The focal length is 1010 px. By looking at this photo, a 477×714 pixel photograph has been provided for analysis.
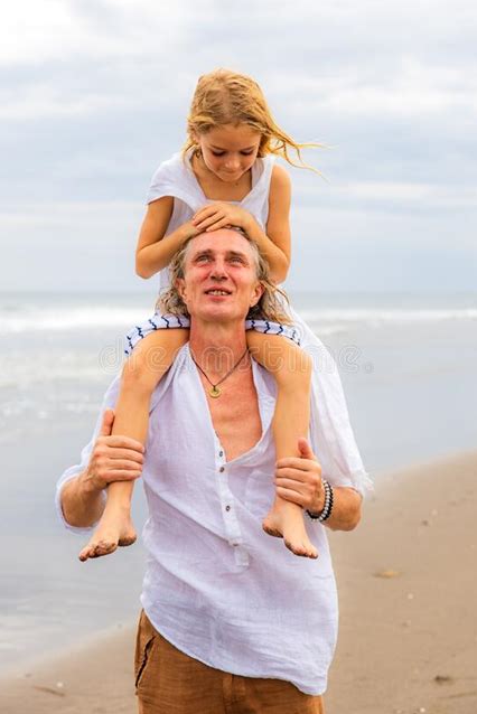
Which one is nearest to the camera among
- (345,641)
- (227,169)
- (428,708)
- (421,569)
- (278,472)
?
(278,472)

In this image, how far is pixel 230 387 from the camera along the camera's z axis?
282 centimetres

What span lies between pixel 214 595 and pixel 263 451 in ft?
1.32

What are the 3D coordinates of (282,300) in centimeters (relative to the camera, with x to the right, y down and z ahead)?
(14, -17, 309)

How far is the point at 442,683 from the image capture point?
16.6 feet

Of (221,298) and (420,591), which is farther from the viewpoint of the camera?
(420,591)

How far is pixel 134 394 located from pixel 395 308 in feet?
159

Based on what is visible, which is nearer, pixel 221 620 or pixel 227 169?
pixel 221 620

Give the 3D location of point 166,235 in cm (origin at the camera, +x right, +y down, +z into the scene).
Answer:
(-25, -43, 353)

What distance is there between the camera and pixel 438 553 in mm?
7120

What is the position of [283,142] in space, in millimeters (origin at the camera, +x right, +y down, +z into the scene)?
(158, -746, 3490)

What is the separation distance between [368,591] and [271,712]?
3925mm

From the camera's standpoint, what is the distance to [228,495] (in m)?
2.66

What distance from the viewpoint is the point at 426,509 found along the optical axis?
832 centimetres

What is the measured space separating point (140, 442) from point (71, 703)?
2788mm

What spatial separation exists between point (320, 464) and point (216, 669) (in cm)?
61

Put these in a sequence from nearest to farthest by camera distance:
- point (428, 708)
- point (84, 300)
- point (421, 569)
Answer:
point (428, 708), point (421, 569), point (84, 300)

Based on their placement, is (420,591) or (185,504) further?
(420,591)

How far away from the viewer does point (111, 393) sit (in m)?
2.91

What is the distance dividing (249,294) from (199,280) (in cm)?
16

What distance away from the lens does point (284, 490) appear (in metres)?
2.57

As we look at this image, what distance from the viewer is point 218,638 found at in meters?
2.65

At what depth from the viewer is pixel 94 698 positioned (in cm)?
507
